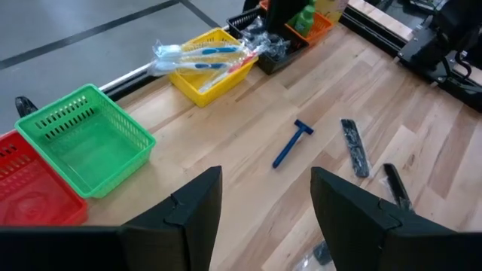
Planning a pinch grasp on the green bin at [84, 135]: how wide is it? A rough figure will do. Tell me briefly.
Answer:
6 inches or so.
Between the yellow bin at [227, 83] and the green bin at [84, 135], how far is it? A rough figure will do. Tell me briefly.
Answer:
10 inches or so.
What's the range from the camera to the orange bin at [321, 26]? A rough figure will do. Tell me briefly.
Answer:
About 23 inches from the camera.
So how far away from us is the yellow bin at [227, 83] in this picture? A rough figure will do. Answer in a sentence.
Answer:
The yellow bin at [227, 83] sits about 18 inches away.
